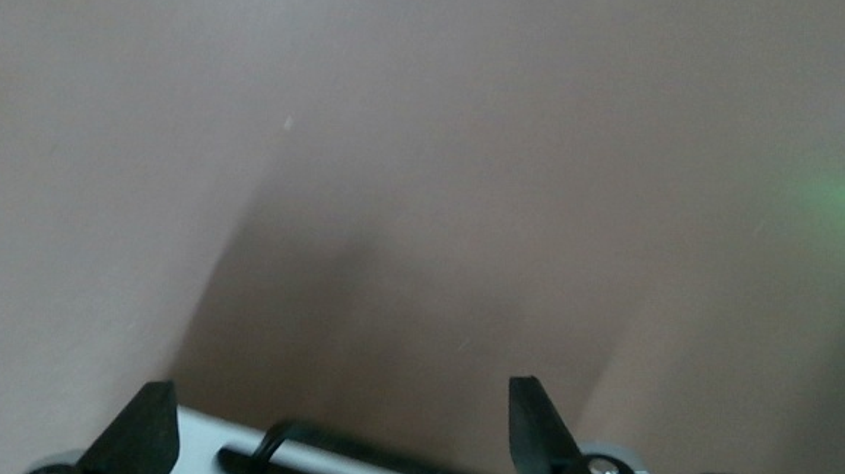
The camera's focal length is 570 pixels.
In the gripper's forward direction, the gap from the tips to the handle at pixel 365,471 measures 13.7 centimeters.
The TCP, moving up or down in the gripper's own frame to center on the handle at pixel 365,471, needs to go 11.9 centimeters down.
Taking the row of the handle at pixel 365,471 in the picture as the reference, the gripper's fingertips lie above it.
